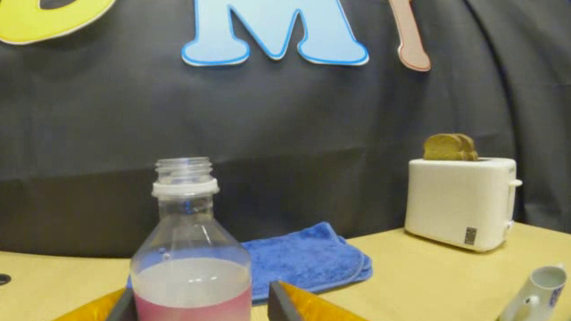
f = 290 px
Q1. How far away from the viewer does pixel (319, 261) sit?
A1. roughly 15.8 in

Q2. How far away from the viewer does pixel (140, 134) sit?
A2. roughly 16.3 in

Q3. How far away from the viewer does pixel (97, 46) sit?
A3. roughly 14.8 in

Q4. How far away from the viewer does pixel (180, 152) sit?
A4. roughly 17.4 in

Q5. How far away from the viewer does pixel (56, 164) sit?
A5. roughly 14.2 in

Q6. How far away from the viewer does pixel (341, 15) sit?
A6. roughly 21.7 in

